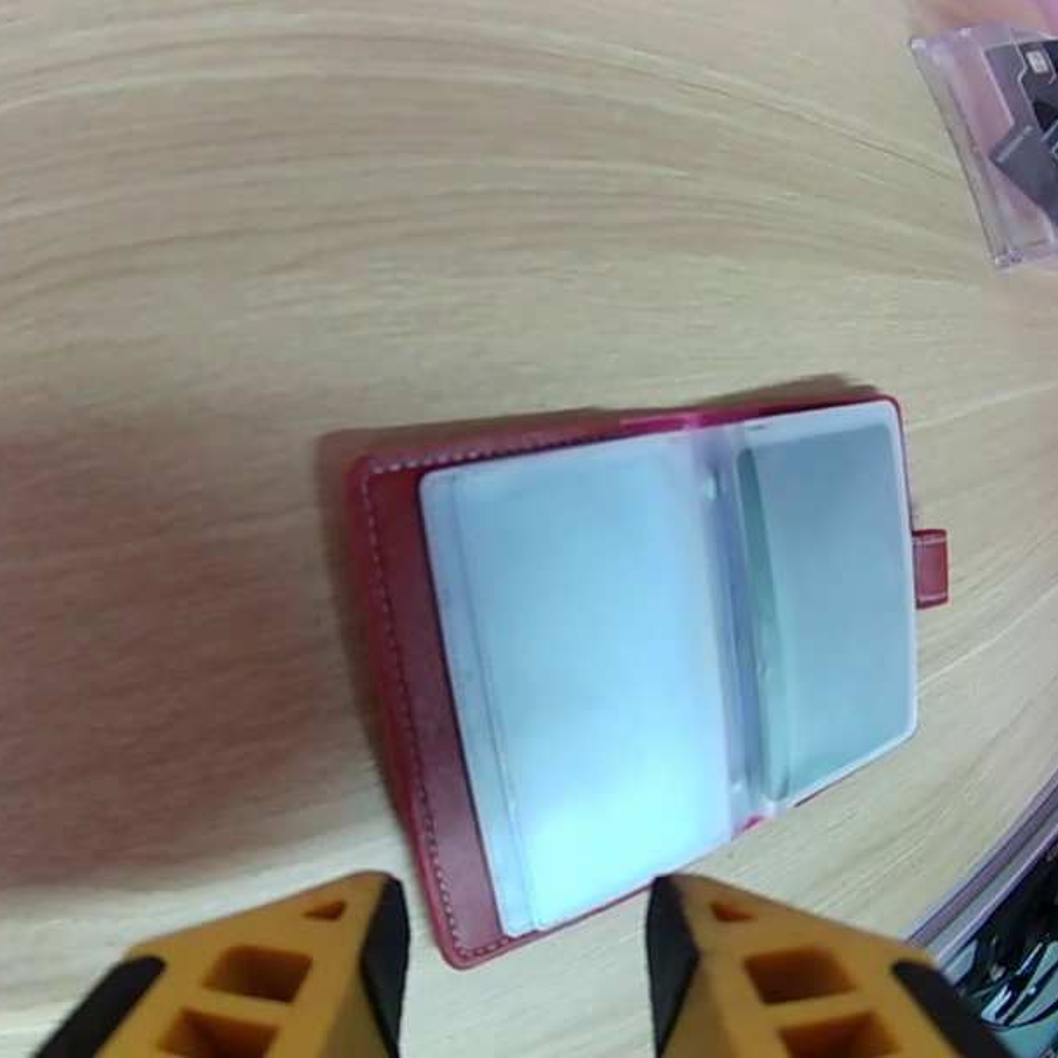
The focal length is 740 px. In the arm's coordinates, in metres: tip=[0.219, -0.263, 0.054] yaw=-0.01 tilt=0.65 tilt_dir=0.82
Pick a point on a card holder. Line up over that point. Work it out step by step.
Card holder: at (397, 695)
Where the gripper would land: (421, 808)
Error right in the image ≈ -0.004 m
Error up in the image ≈ 0.021 m
Image right, in the arm's axes = (cos(yaw), sin(yaw)) = (cos(-0.01), sin(-0.01)) = (1.000, -0.010)
Image up, in the arm's axes = (-sin(yaw), cos(yaw)) = (0.010, 1.000)
Move = error right × image right + error up × image up = -0.004 × (1.000, -0.010) + 0.021 × (0.010, 1.000) = (-0.004, 0.021) m
New position = tip + move = (0.219, -0.263) + (-0.004, 0.021) = (0.215, -0.242) m
Distance to move = √((-0.004)² + 0.021²) = 0.021 m
Already lined up (within 0.02 m)? 0.021 ≥ 0.02, so no
